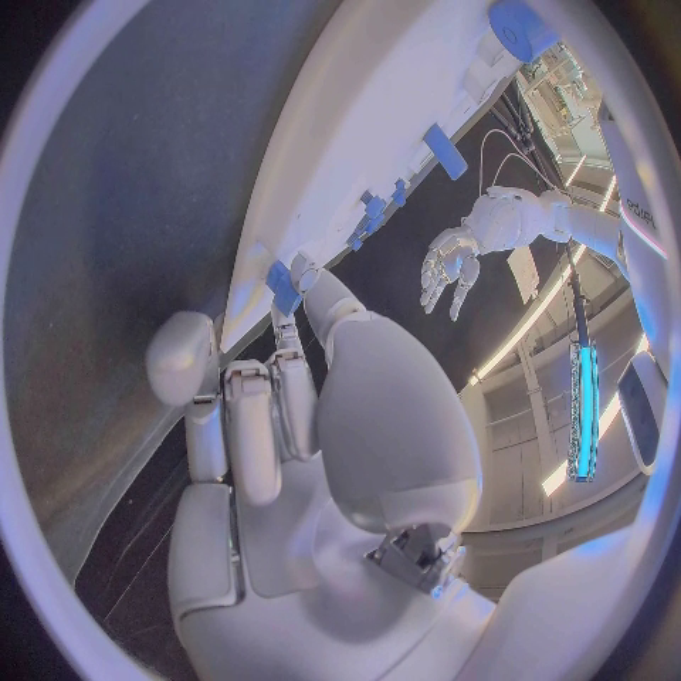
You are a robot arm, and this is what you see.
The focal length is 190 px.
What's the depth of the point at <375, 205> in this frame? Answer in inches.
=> 3.9 in
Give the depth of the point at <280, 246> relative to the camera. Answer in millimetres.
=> 67 mm
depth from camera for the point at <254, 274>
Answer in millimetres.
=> 99 mm
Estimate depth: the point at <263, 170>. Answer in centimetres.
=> 5.1 cm
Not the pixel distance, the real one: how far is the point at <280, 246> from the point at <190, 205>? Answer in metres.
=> 0.034 m
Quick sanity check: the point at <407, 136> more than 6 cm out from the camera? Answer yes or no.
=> yes
